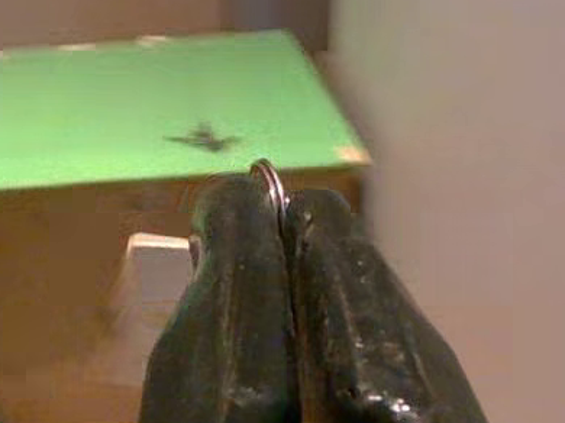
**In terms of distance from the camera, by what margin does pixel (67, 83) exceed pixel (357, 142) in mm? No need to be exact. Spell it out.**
one hundred sixty-eight millimetres

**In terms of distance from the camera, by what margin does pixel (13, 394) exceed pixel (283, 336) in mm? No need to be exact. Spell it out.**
seven hundred fifteen millimetres

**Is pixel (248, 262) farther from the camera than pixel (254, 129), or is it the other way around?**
pixel (254, 129)

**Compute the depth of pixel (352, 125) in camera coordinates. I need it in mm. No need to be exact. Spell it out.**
six hundred eighty-nine millimetres

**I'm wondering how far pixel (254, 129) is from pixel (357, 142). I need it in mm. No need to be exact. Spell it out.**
one hundred fifteen millimetres

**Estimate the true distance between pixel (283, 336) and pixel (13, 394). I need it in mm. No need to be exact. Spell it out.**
eight hundred thirty-five millimetres

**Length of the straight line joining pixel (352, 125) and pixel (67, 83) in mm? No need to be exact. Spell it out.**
four hundred four millimetres

